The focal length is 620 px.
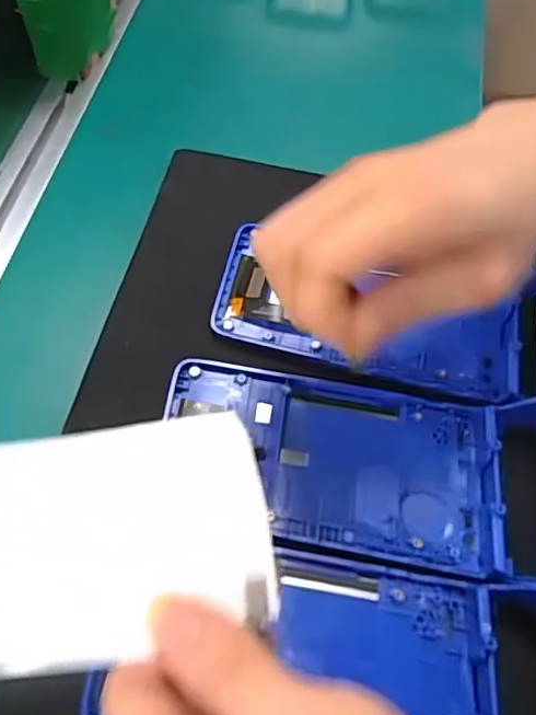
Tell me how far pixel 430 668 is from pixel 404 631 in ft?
0.053

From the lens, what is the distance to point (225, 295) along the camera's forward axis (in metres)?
0.375

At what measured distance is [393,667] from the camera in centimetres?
30.4

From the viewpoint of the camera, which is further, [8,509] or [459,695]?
[459,695]

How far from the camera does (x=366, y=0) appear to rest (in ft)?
1.759

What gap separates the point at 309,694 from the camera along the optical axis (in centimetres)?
19.6

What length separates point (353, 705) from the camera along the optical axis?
7.85 inches

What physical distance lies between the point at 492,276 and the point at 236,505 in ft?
0.418

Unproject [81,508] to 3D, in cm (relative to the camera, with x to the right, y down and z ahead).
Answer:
(-7.2, 5.5, 24.1)

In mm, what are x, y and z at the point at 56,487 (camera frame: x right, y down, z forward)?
(-83, 48, 243)

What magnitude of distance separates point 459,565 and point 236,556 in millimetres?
129

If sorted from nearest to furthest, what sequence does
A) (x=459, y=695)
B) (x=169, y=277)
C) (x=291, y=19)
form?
(x=459, y=695), (x=169, y=277), (x=291, y=19)

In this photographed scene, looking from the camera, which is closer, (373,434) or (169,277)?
(373,434)

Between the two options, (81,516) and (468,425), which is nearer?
(81,516)

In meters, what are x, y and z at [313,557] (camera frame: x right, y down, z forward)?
(0.019, 0.090, 0.316)

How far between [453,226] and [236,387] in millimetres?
166

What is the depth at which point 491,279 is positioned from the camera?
0.769 feet

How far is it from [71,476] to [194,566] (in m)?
0.058

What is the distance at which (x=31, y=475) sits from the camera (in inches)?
9.57

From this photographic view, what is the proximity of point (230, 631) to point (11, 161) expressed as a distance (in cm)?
35.4

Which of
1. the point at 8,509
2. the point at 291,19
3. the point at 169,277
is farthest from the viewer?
the point at 291,19

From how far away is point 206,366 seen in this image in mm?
348

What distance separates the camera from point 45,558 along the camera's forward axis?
0.748ft
